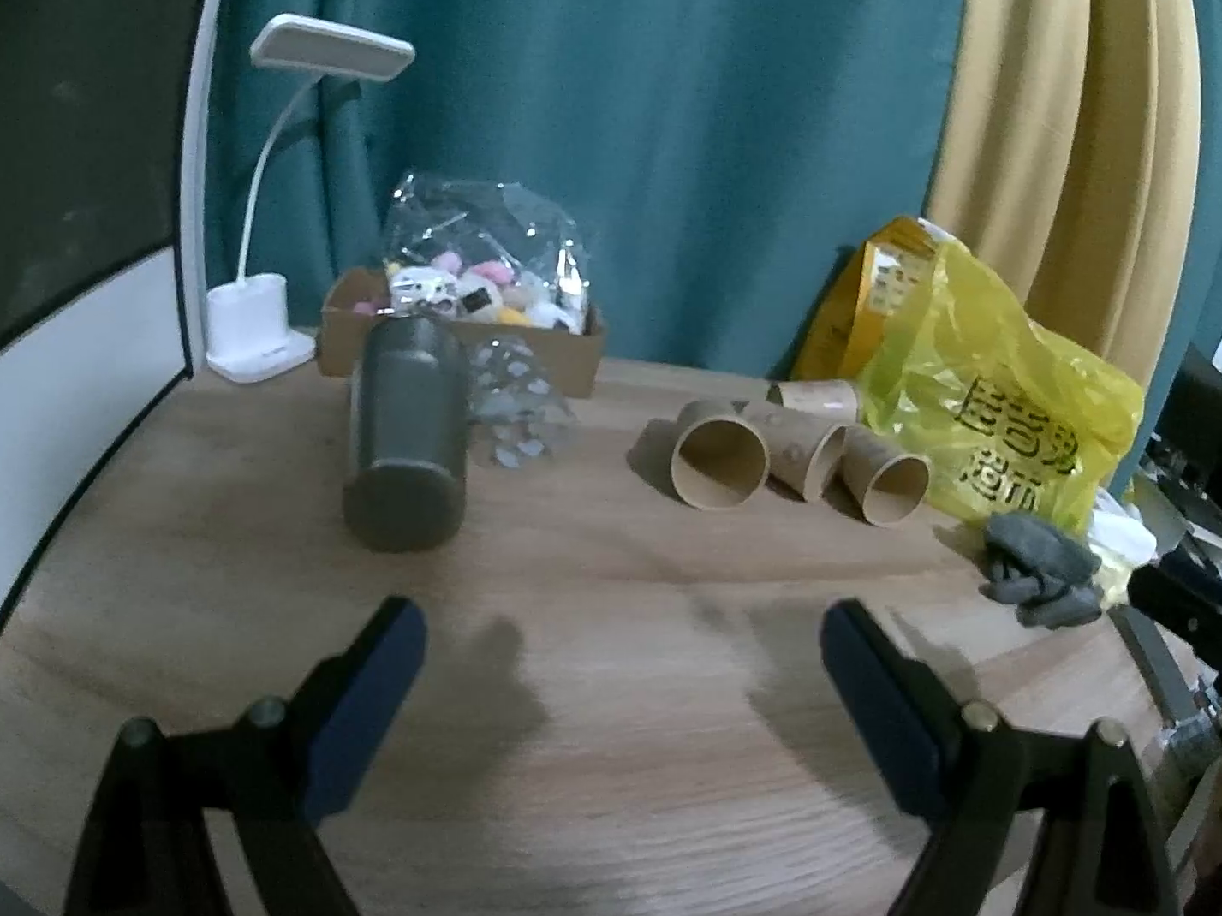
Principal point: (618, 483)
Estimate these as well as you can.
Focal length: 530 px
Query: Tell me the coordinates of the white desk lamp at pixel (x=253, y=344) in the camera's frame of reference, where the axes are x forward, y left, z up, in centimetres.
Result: (40.2, 34.7, 11.4)
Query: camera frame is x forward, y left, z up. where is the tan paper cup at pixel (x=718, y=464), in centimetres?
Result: (40.2, -7.8, 0.0)
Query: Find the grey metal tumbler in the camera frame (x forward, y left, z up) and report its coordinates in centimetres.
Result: (29.0, 12.3, 4.8)
